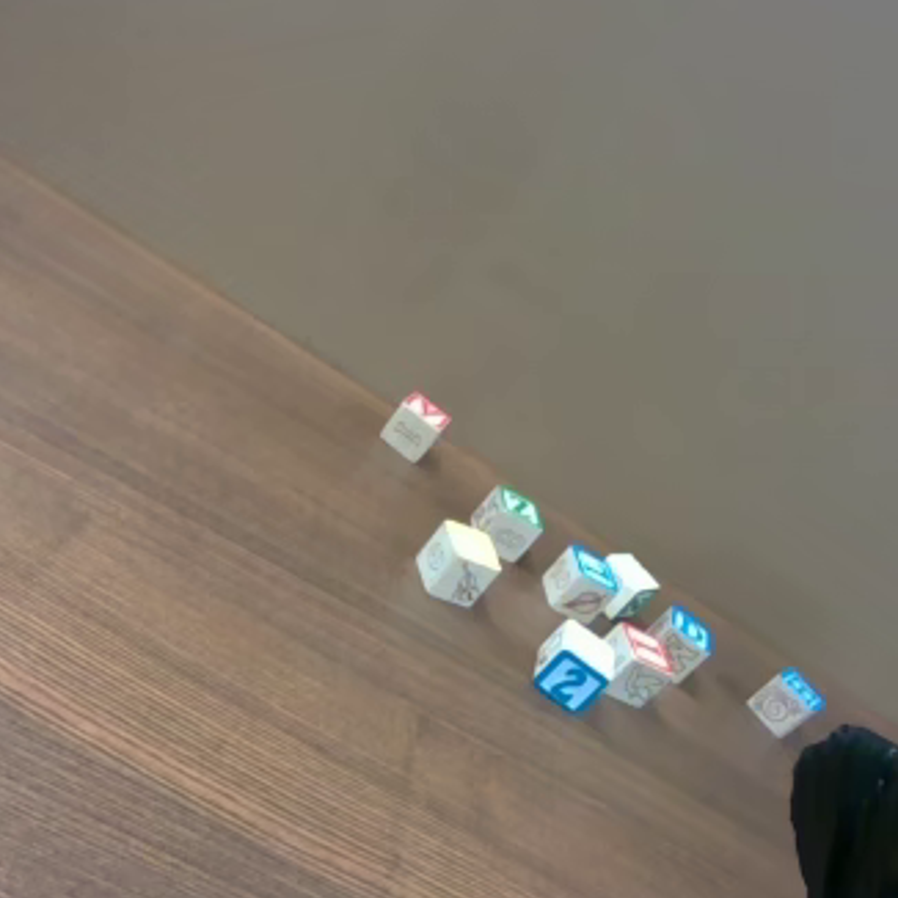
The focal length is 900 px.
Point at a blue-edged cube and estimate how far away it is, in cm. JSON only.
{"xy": [579, 665], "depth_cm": 45.0}
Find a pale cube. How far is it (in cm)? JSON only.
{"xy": [455, 563], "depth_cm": 46.4}
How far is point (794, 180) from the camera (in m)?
0.538
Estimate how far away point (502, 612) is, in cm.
50.0
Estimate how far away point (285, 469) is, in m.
0.485
